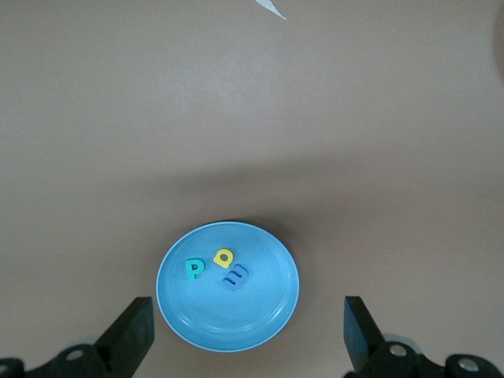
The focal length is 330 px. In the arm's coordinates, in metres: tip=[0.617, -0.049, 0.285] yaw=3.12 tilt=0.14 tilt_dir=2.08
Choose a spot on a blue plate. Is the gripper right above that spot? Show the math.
Blue plate: at (231, 309)
Where the gripper would land: (247, 182)
Error right in the image ≈ -0.032 m
Error up in the image ≈ -0.186 m
Image right, in the arm's axes = (cos(yaw), sin(yaw)) = (cos(3.12), sin(3.12)) = (-1.000, 0.022)
Image up, in the arm's axes = (-sin(yaw), cos(yaw)) = (-0.022, -1.000)
Move = error right × image right + error up × image up = -0.032 × (-1.000, 0.022) + (-0.186) × (-0.022, -1.000) = (0.036, 0.185) m
Goal = tip + move = (0.617, -0.049) + (0.036, 0.185) = (0.653, 0.136) m
Length of the move = √(0.036² + 0.185²) = 0.188 m
Lined up (within 0.02 m)? 0.188 ≥ 0.02, so no
